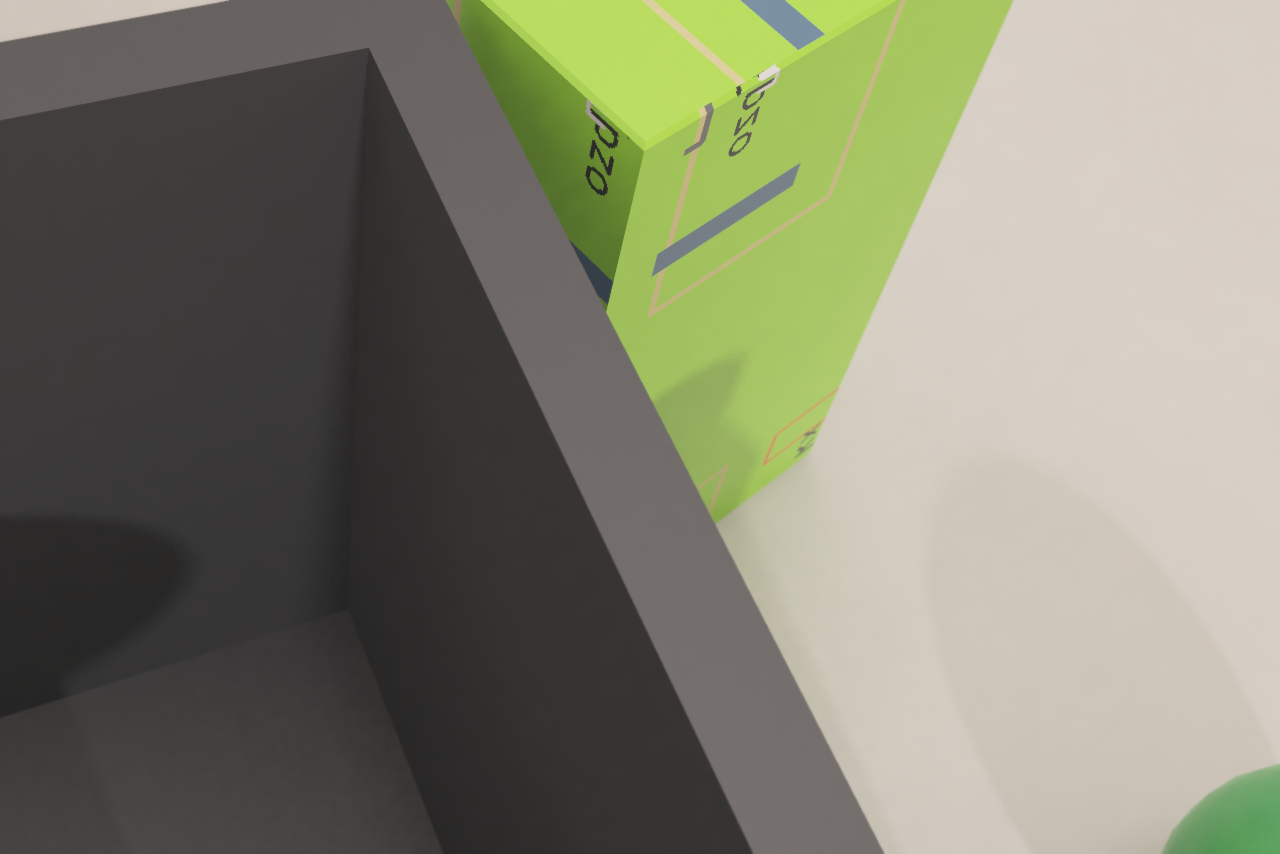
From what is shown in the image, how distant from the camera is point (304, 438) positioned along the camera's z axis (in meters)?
0.307

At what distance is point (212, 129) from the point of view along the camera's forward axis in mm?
233

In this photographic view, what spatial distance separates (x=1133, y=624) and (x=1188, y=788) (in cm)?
4.0

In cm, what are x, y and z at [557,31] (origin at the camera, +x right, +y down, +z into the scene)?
(-1.2, -5.6, 24.2)

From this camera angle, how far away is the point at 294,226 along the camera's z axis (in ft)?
0.843

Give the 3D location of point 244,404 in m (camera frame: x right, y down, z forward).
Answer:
(-0.067, -0.004, 0.290)

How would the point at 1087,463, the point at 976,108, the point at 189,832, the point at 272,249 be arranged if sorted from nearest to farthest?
the point at 272,249, the point at 189,832, the point at 1087,463, the point at 976,108

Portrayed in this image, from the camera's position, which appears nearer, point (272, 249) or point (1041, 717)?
point (272, 249)

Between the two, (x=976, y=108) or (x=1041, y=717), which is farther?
(x=976, y=108)

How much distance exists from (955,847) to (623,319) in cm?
15.8

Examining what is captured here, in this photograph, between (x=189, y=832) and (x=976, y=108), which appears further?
(x=976, y=108)

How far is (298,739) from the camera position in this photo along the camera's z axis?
0.353 m

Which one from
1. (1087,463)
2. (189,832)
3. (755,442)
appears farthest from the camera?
(1087,463)

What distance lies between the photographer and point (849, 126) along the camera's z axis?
28.1 centimetres

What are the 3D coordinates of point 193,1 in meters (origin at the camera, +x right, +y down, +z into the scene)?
(-0.120, -0.115, 0.464)

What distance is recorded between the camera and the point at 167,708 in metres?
0.352

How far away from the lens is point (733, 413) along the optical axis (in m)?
0.348

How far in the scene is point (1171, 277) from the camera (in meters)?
0.465

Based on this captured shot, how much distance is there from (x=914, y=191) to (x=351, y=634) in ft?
0.491

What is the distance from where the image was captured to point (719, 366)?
12.63 inches

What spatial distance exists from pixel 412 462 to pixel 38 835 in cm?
12.3

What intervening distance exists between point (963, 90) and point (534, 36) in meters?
0.099

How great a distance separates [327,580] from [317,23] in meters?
0.151
